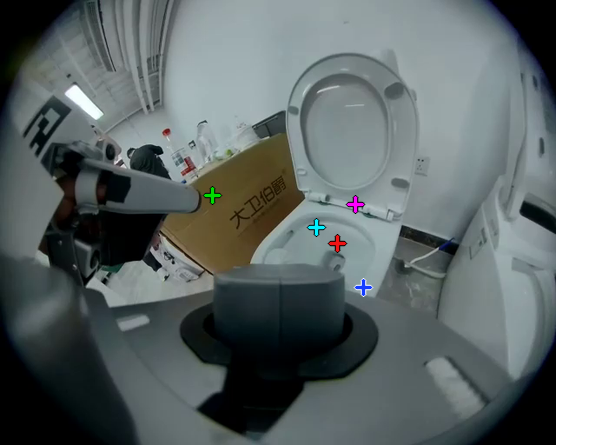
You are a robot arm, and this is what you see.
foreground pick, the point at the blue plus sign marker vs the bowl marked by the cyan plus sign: the point at the blue plus sign marker
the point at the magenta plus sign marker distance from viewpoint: 0.370 meters
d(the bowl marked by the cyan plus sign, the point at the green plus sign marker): 0.412 meters
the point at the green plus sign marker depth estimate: 0.448 meters
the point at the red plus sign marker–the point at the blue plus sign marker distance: 0.255 meters
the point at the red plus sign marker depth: 0.475 meters
